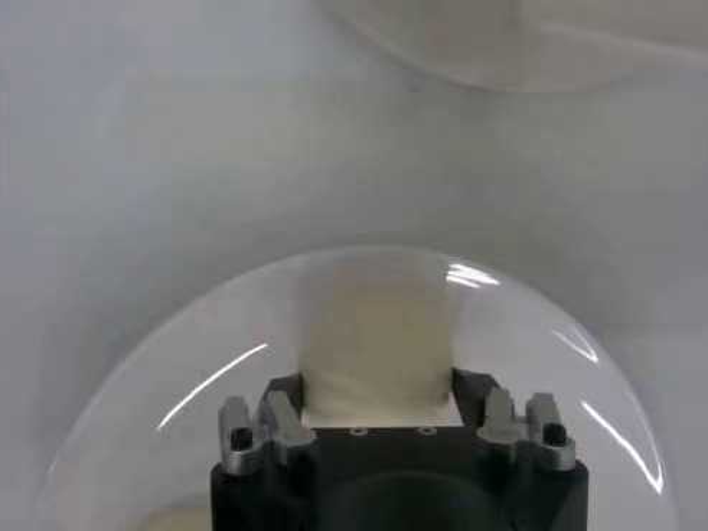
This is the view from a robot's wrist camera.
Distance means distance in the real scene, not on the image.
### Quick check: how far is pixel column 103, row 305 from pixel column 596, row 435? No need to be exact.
Roughly 26 centimetres.

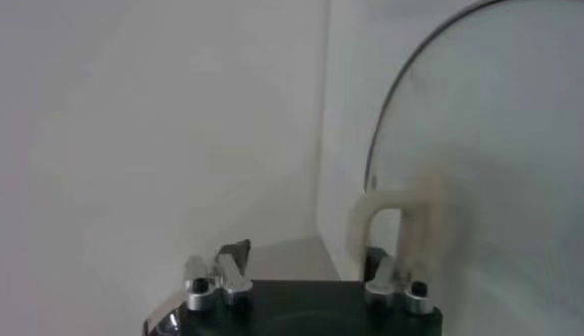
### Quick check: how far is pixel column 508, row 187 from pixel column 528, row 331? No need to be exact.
Roughly 7 centimetres.

